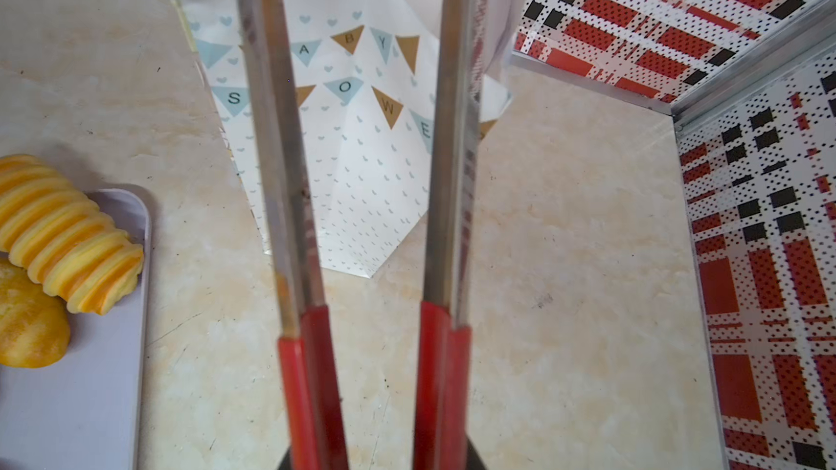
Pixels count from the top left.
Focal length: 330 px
The golden fake bread at x=40, y=220 sits thirty-one centimetres from the gripper's fingertips.
